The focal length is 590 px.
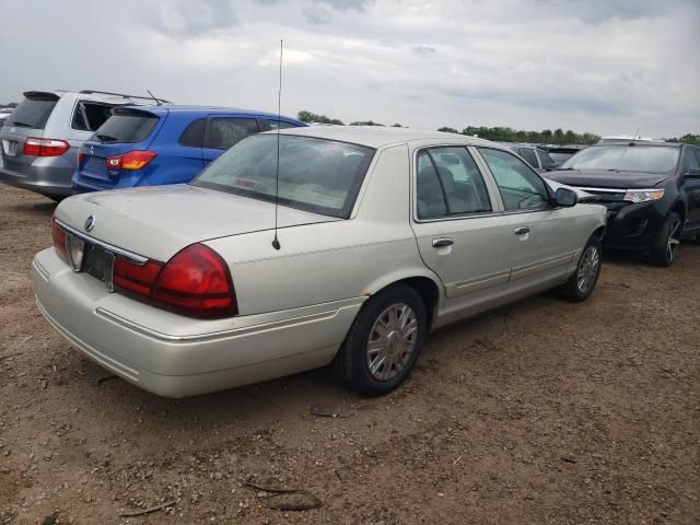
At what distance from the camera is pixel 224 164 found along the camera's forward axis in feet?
13.1

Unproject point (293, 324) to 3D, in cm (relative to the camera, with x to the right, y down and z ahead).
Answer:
(-27, 29, 281)

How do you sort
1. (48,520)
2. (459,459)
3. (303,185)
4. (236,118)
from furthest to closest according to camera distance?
(236,118), (303,185), (459,459), (48,520)

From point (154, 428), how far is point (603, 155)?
7688 millimetres

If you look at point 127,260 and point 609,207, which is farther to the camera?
point 609,207

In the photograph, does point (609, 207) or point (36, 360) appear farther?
point (609, 207)

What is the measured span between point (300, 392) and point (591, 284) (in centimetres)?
350

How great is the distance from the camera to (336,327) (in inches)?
119

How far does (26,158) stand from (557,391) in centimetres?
690

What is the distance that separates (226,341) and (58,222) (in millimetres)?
1397

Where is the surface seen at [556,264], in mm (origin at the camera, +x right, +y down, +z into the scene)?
(1703, 14, 4914)

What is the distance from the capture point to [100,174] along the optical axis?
6.26m

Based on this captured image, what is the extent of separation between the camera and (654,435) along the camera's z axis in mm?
3258

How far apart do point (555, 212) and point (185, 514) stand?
12.0ft

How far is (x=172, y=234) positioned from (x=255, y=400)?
1.14 metres

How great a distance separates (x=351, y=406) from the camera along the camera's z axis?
3.33 meters

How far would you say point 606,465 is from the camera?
9.65 feet

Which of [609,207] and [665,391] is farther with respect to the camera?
[609,207]

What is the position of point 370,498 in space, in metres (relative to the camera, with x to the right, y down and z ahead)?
(0.09, 1.02, 2.57)

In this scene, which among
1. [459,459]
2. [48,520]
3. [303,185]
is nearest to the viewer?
[48,520]

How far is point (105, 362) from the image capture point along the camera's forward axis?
2.73 metres

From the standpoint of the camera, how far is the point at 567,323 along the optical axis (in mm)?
5051

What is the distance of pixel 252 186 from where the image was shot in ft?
11.7
